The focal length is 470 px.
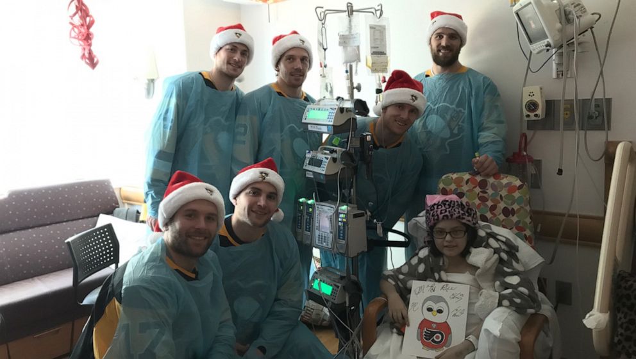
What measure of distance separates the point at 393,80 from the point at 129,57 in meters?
2.62

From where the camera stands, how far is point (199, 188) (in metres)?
1.77

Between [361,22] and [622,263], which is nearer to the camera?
[622,263]

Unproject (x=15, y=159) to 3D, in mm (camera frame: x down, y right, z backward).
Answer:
(-156, -2337, -3664)

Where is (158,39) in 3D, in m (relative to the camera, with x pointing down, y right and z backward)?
(-1.14, -1.30, -3.85)

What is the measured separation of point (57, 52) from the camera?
12.7 feet

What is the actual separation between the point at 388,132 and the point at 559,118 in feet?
2.87

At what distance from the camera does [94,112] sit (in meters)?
4.14

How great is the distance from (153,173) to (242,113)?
0.54 metres

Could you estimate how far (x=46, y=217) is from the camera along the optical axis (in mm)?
3494

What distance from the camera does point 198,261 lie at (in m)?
1.80

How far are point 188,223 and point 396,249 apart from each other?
5.66ft

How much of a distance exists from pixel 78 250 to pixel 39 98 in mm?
1663

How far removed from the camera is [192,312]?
1679 mm

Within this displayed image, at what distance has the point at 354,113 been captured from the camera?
2070 mm

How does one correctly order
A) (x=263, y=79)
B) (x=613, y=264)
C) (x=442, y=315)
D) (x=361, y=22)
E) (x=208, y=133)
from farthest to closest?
(x=263, y=79)
(x=361, y=22)
(x=208, y=133)
(x=442, y=315)
(x=613, y=264)

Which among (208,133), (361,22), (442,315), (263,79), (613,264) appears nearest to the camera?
(613,264)

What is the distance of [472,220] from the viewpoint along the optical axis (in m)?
1.94

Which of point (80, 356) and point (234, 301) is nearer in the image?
point (80, 356)

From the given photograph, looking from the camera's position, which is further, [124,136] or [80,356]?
[124,136]

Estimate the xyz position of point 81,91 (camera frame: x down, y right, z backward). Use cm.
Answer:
(-75, -202, -405)

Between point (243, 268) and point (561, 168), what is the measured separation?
1653 millimetres

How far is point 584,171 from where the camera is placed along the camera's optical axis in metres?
2.38
